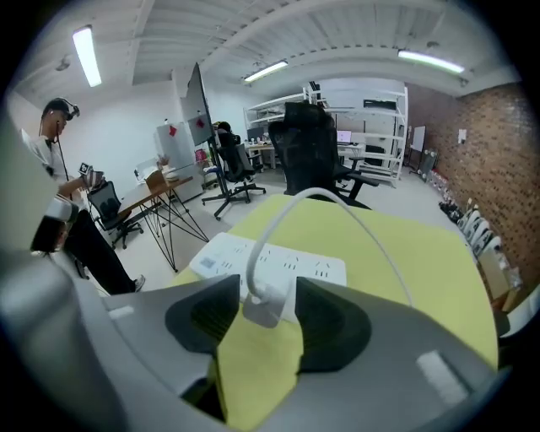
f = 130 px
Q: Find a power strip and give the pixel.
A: <295, 261>
